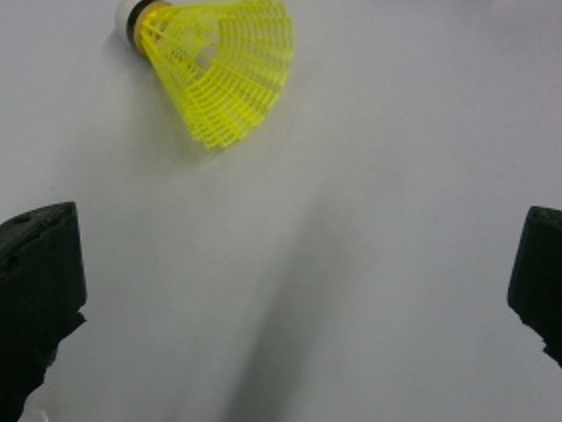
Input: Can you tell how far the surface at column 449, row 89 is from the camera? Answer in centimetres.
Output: 22.8 cm
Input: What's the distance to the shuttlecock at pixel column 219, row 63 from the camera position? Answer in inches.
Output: 8.0 in
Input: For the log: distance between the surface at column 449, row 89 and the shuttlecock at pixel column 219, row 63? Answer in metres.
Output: 0.119 m
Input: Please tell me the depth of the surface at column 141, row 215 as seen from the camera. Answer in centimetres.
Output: 18.6 cm
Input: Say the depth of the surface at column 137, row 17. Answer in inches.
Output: 7.4 in
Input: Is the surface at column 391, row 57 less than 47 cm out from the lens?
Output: yes
